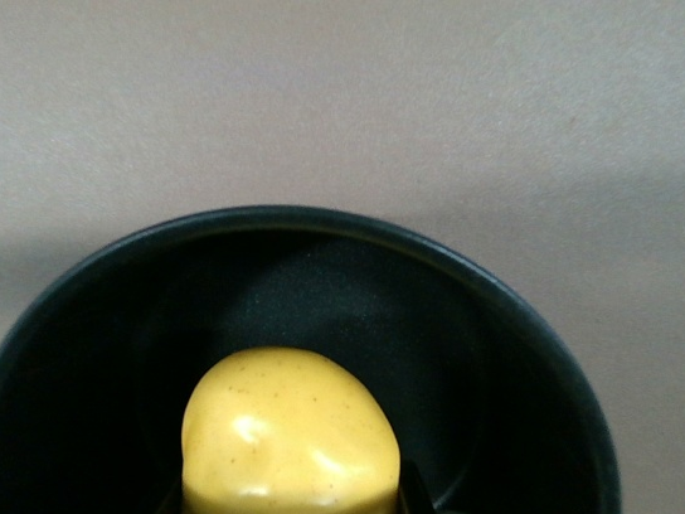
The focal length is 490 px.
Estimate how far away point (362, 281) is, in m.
0.188
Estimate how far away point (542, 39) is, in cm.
17.2
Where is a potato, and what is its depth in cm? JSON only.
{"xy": [291, 473], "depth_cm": 12.9}
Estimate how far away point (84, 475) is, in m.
0.173
